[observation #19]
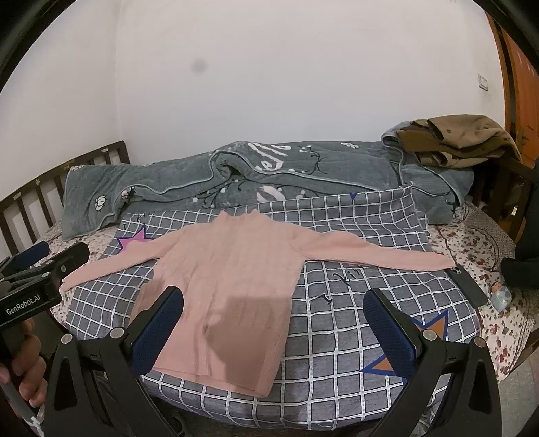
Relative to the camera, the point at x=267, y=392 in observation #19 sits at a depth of twenty-two centimetres.
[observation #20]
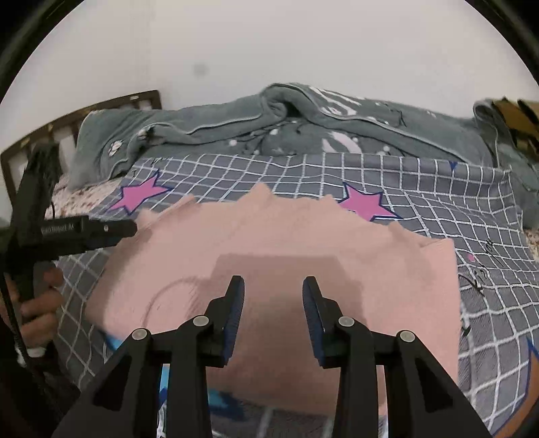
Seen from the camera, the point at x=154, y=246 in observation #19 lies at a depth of fifty-four centimetres.
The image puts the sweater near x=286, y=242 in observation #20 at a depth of twenty-two centimetres.
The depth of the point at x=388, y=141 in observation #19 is sixty-two centimetres.
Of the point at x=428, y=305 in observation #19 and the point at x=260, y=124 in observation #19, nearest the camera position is the point at x=428, y=305 in observation #19.
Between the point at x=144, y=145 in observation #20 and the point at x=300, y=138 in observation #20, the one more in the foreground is the point at x=300, y=138 in observation #20.
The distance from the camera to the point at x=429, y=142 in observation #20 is thirty-four centimetres.
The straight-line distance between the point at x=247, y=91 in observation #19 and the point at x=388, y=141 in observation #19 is sixty-eight centimetres.
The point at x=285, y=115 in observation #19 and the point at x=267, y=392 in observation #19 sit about one hundred two centimetres from each other.
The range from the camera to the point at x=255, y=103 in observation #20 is fifty centimetres.
